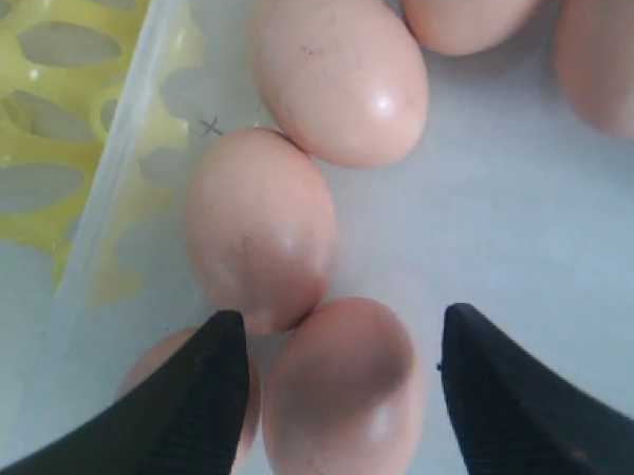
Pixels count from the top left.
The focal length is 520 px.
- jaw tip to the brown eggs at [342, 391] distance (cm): 1.3
